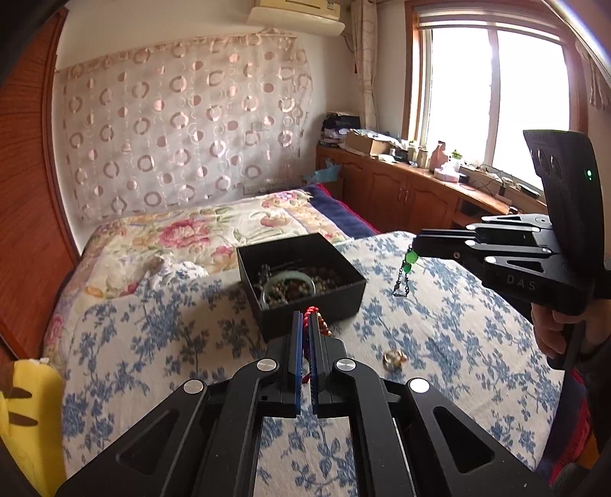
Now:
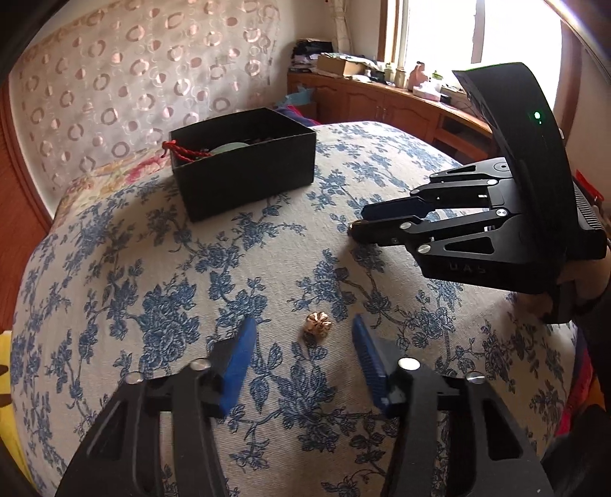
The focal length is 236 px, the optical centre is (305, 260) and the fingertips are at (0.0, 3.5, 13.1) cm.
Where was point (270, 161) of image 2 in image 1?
[332, 303]
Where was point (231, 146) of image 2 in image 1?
[292, 275]
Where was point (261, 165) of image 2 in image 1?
[325, 306]
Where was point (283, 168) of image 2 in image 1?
[340, 307]
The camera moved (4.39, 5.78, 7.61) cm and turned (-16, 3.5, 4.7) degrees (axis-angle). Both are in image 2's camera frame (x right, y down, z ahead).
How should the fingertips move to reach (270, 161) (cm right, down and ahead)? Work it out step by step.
Same point in image 1: (332, 303)
Lens distortion: too large to triangulate
Depth by eye ≈ 18.7 cm
Right of the camera ≈ -2.9 cm
Down from the camera ≈ -8.4 cm
Offset = (right, down, depth) - fingertips = (-2.9, -8.4, 18.7) - (0.0, 3.5, 13.1) = (-2.9, -11.9, 5.6) cm
Would closing now pinch that exact spot? no
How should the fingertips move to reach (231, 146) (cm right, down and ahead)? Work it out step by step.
Same point in image 1: (292, 275)
Lens distortion: too large to triangulate
Depth by eye ≈ 22.4 cm
Right of the camera ≈ -8.0 cm
Down from the camera ≈ -12.3 cm
Offset = (right, down, depth) - fingertips = (-8.0, -12.3, 22.4) - (0.0, 3.5, 13.1) = (-8.0, -15.8, 9.3) cm
Would closing now pinch that exact spot? no
